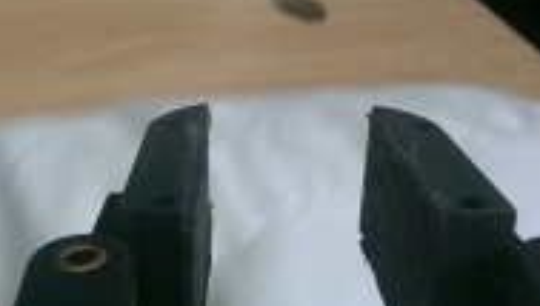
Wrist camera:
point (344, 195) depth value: 34.4 cm.
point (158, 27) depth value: 40.9 cm.
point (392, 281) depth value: 9.5 cm.
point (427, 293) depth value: 8.2 cm.
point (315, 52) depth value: 45.9 cm.
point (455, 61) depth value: 53.6 cm.
